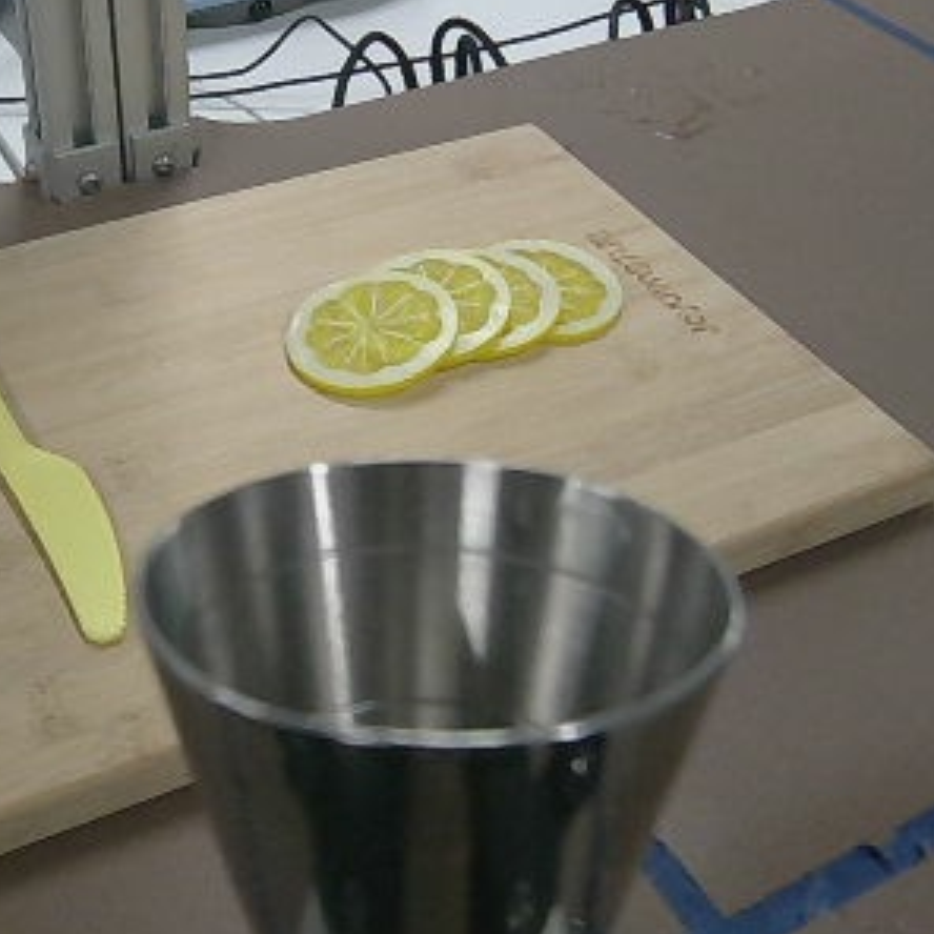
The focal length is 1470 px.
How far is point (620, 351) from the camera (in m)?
0.49
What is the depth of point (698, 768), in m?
0.38
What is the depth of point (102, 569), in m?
0.41
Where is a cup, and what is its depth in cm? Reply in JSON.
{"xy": [440, 670], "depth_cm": 15.3}
